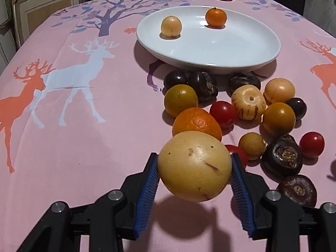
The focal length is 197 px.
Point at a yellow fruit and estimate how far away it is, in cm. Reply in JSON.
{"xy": [195, 166], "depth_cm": 9.7}
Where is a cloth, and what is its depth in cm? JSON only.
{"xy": [75, 155], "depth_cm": 17.3}
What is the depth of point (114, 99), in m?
0.236
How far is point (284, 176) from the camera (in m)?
0.165
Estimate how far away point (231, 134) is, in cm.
21.1
